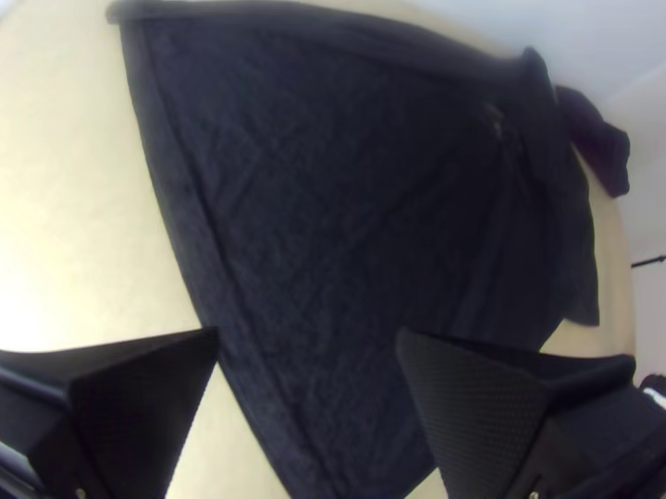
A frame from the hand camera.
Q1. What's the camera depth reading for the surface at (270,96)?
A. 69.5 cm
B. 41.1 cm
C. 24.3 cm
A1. C

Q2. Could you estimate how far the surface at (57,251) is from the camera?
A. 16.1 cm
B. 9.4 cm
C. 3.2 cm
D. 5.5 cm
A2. A

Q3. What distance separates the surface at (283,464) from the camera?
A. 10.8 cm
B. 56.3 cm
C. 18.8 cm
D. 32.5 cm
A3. C

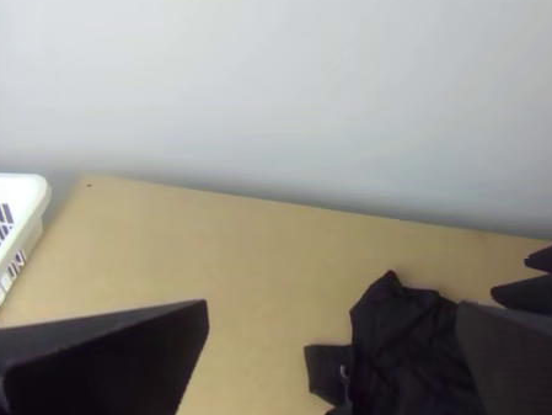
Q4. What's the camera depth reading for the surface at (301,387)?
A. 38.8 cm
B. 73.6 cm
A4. A

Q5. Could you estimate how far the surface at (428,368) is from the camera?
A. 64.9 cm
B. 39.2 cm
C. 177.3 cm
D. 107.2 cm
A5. B

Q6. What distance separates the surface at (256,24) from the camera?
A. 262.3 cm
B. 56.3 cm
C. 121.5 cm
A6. B

